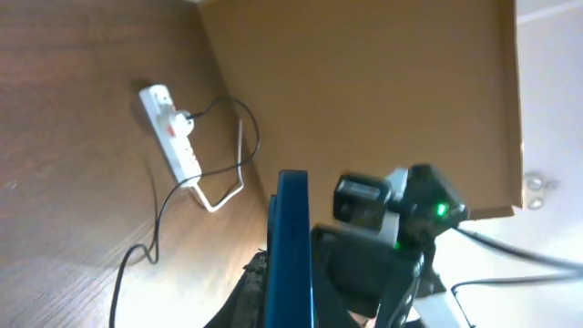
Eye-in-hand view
In this photo, of the point at (505, 142) and the white socket at (170, 132), the one closer to the camera is the white socket at (170, 132).
In the depth comparison of the point at (99, 56) and the phone at (291, 238), the closer one is the phone at (291, 238).
The point at (44, 98) is at a depth of 38 cm.
From where the picture was taken, the cardboard wall at (365, 82) is about 84 cm away.
